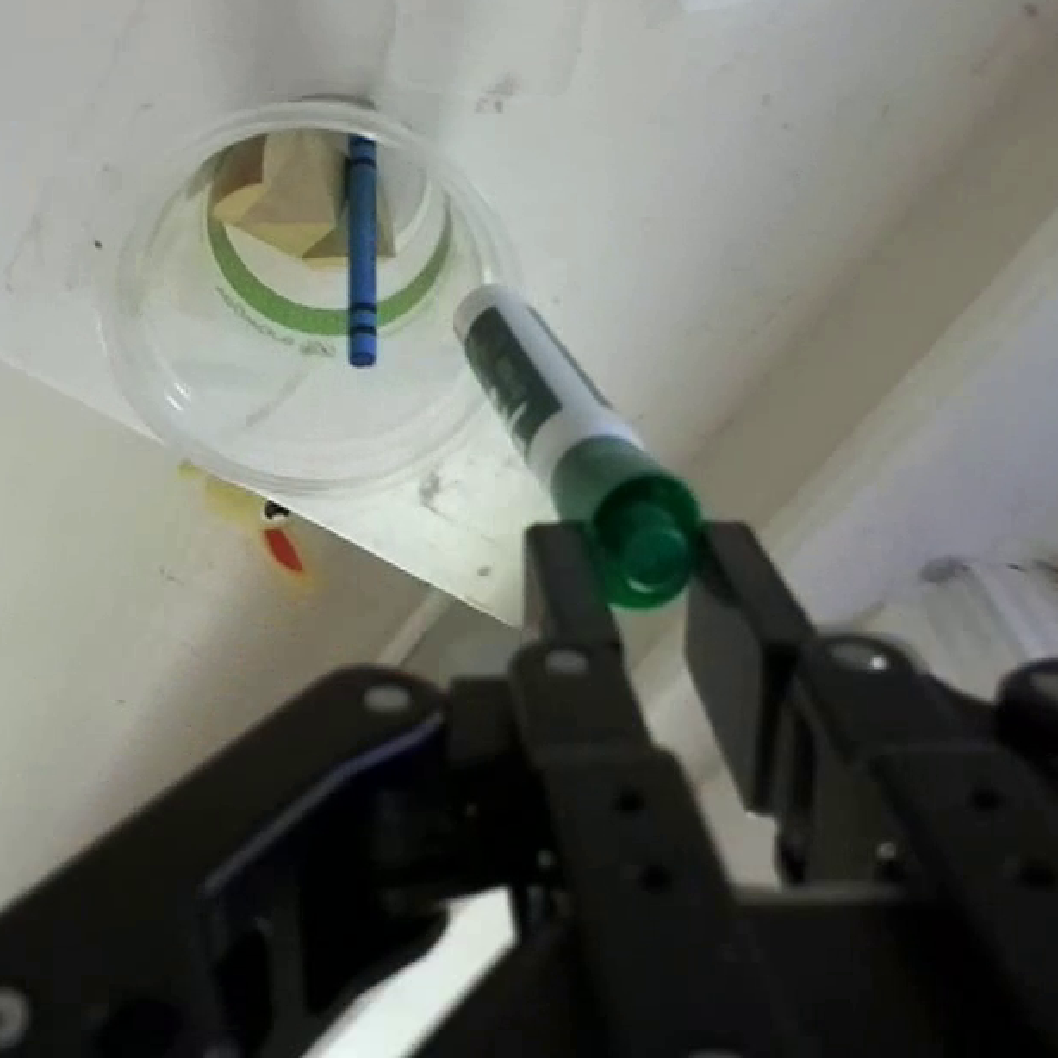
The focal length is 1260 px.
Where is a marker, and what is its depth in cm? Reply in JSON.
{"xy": [614, 491], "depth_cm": 17.1}
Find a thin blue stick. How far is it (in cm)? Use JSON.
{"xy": [362, 173], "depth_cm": 36.9}
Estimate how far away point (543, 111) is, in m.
0.378
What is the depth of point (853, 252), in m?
0.405
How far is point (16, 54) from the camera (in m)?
0.365
